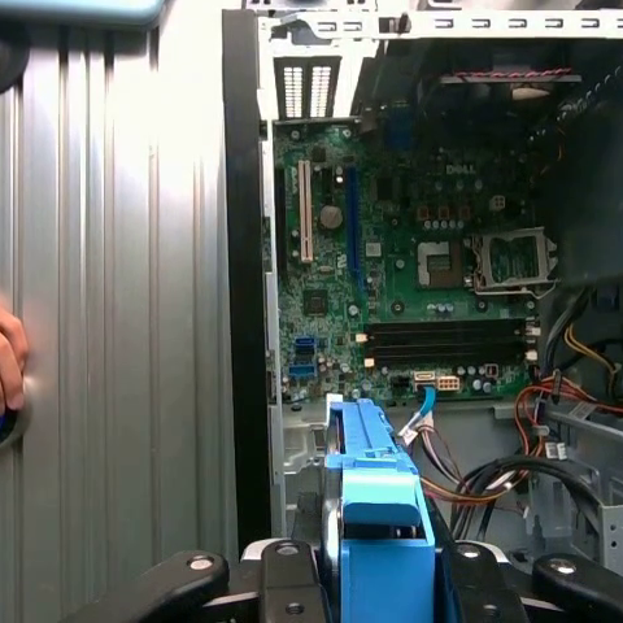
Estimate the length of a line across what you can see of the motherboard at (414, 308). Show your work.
True span ≈ 22.2 cm
Edges: (414, 146), (414, 399)
Apparent span = 399 − 146 = 253 px
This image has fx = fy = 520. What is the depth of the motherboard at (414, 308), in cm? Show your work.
Distance from the camera = focal length × true span ÷ apparent span = 520 × 22.2 ÷ 253 = 45.6 cm
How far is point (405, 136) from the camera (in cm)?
44.1
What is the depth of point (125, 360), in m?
0.45
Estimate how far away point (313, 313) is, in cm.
44.2
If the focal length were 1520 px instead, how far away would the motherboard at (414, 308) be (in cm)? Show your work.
Distance from the camera = focal length × true span ÷ apparent span = 1520 × 22.2 ÷ 253 = 133.4 cm
